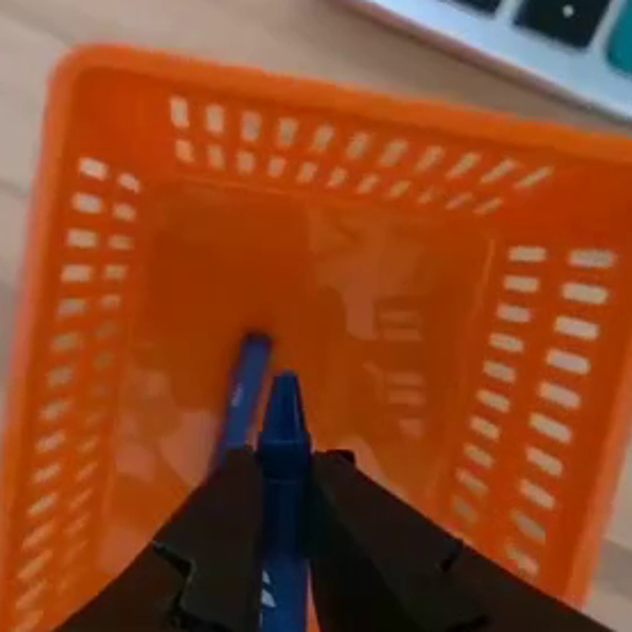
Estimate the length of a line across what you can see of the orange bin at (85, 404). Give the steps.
Real size ≈ 11.2 cm
Opposite edges: (17, 333), (631, 423)
Apparent size = √((631 - 17)² + (423 - 333)²) = 621 px
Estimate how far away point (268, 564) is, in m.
0.103
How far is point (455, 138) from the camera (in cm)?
13.3
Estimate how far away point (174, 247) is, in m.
0.185
